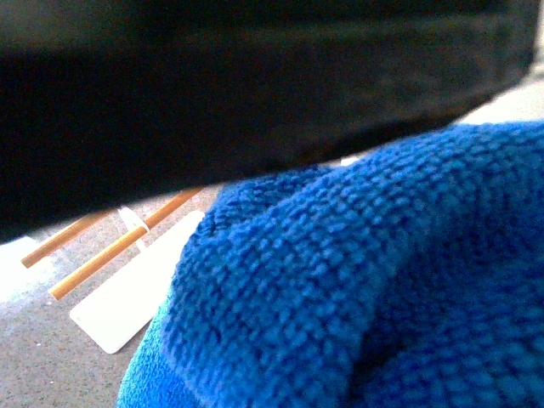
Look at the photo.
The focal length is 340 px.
What's the z-distance of point [13, 324] from the camera? Use mm. Roughly is fine.
Answer: About 478 mm from the camera.
Q: distance between point [268, 139] and point [484, 139]? Use mm. Roughly is fine.
Answer: I get 38 mm.
What's the camera's distance to point [484, 139]? Use mm. Roughly is fine.
Answer: Roughly 59 mm from the viewpoint.
How far is point [334, 216] from me, looking through this camera? Use mm. Roughly is fine.
Answer: Roughly 57 mm.
